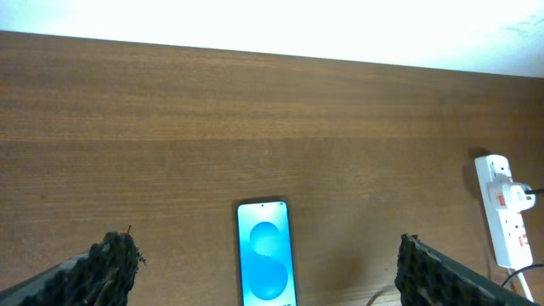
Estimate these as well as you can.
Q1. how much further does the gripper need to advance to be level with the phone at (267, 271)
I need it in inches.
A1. 8

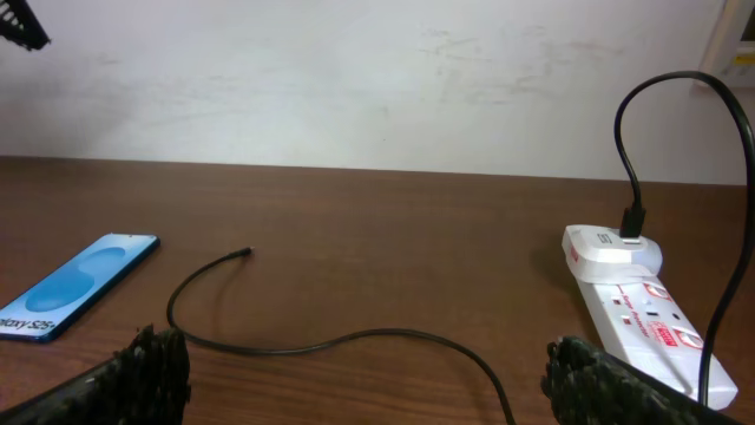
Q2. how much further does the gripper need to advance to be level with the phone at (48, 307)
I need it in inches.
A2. 8

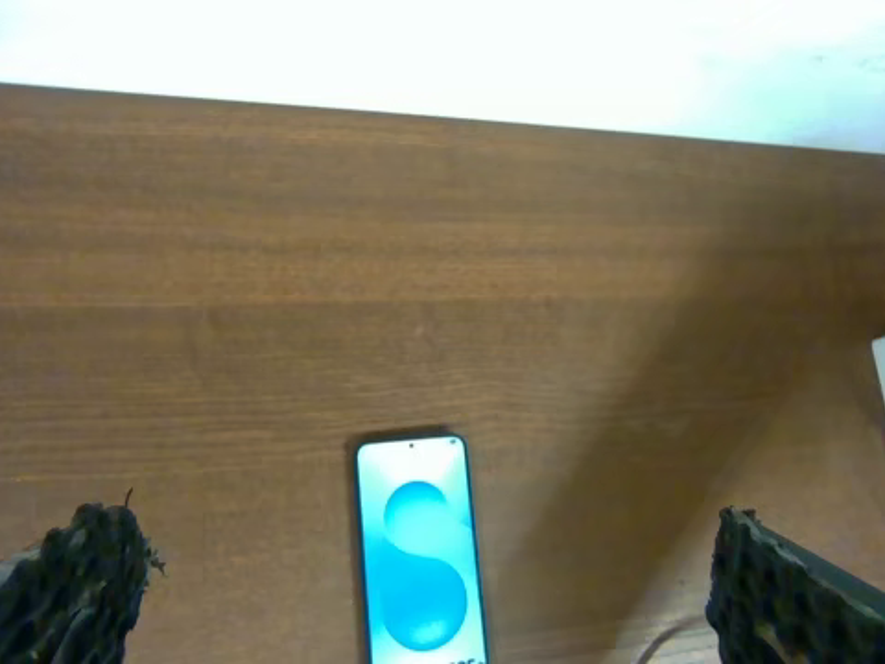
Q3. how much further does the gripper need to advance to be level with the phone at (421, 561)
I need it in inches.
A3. 8

